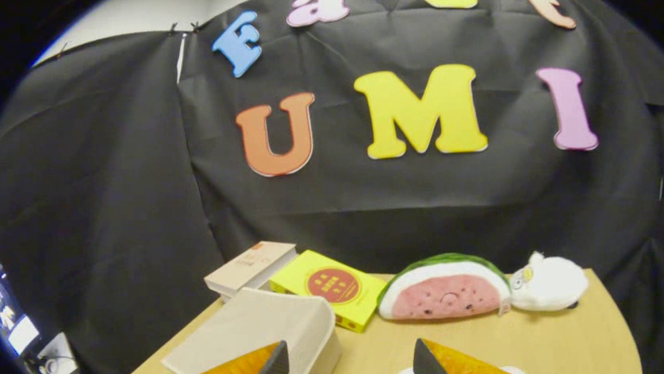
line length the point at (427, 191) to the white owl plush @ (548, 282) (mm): 431
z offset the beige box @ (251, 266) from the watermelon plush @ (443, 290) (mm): 211
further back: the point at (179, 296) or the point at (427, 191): point at (179, 296)
